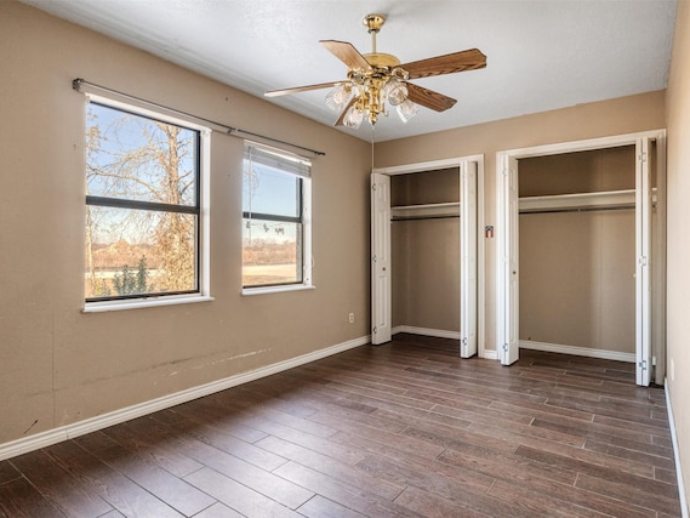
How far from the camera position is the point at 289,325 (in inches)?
176

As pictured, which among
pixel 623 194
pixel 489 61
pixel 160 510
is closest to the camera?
pixel 160 510

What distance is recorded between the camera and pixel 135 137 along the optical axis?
3212 mm

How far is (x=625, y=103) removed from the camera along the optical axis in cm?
419

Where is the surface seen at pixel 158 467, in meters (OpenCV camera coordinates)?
(-1.06, 1.19, 2.38)

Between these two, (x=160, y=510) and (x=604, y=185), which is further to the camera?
(x=604, y=185)

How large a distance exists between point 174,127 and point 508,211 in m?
3.44

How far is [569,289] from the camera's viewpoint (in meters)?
5.16

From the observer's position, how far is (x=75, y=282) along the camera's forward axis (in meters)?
2.77

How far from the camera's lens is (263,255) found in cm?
430

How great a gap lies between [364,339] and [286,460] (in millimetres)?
3200

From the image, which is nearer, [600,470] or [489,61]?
[600,470]

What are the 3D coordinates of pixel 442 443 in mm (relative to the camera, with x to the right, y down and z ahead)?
(618, 1177, 2721)

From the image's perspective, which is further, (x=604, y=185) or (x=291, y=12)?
(x=604, y=185)

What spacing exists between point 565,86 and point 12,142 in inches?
173

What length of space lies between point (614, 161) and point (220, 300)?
458 centimetres

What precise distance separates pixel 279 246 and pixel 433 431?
244 cm

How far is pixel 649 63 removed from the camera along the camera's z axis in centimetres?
348

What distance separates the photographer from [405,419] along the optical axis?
3.12m

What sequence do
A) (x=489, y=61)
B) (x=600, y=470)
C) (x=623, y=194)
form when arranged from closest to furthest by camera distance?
(x=600, y=470) < (x=489, y=61) < (x=623, y=194)

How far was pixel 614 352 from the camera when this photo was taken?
4864 mm

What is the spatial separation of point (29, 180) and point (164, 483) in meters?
1.97

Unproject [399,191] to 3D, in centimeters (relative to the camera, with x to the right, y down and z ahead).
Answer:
(82, -103, 644)
